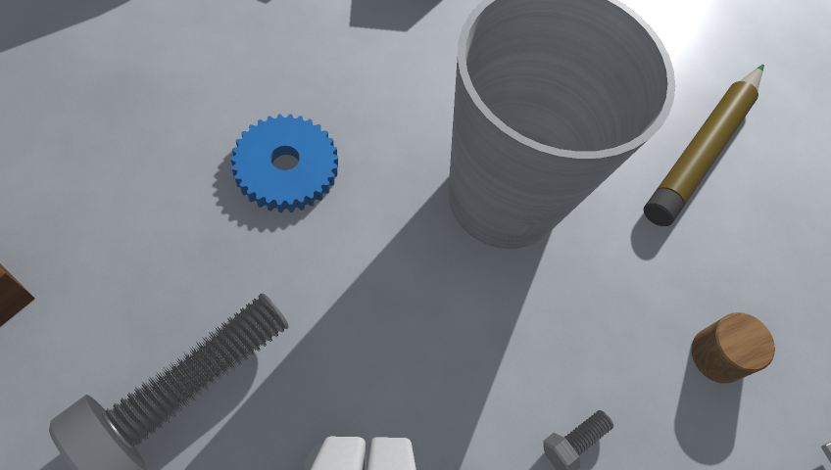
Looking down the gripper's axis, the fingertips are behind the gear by 22 centimetres.
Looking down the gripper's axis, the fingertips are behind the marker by 26 centimetres.
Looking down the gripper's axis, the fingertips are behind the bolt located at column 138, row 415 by 13 centimetres.
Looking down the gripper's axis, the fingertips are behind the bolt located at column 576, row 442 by 15 centimetres.
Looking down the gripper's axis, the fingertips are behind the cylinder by 18 centimetres.
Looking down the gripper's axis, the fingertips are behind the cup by 23 centimetres.
